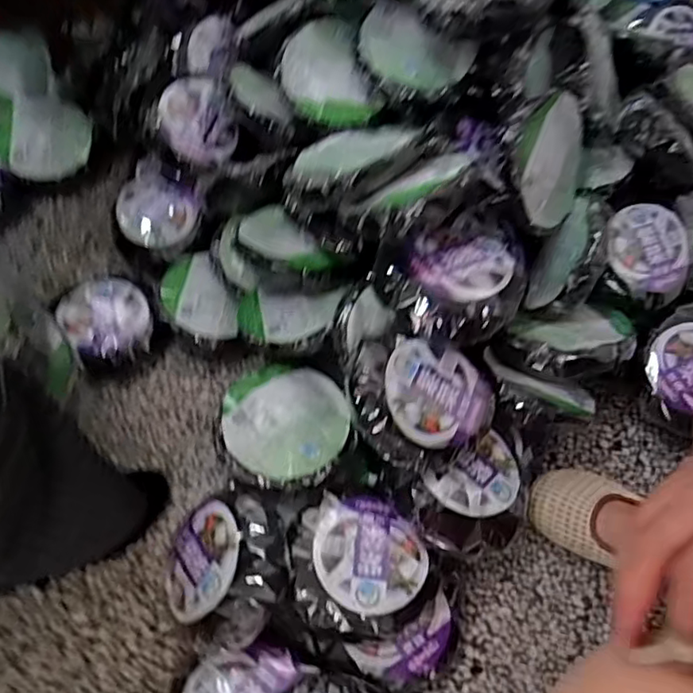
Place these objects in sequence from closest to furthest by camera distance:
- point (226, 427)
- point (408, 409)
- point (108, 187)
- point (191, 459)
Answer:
point (408, 409) < point (226, 427) < point (191, 459) < point (108, 187)

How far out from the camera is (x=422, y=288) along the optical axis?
0.657 m

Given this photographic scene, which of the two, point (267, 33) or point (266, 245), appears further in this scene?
point (267, 33)

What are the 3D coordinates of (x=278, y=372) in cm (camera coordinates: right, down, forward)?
(-8.4, 3.2, 75.2)

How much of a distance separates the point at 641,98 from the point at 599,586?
615 mm

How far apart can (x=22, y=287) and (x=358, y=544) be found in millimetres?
627

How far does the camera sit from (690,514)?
0.274 metres

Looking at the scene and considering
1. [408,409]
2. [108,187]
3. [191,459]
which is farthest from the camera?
[108,187]

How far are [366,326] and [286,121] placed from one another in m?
0.326

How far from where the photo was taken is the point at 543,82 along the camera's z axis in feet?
2.432

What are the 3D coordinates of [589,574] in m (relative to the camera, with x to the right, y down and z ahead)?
(0.289, 0.272, 0.726)

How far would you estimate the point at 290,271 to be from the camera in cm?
74.5

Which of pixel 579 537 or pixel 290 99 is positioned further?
pixel 290 99

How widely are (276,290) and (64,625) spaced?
455 millimetres

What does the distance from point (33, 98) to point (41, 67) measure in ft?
0.203

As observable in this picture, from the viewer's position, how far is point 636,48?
878 millimetres

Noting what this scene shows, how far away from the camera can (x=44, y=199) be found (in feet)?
3.274

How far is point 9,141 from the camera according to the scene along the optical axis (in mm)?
959

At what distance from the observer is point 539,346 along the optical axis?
730 mm

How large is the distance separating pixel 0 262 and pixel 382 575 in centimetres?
72.6

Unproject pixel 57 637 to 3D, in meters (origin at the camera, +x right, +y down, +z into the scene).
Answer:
(-0.317, 0.320, 0.670)

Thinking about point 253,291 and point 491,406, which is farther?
point 253,291

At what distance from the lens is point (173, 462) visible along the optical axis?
2.562 feet
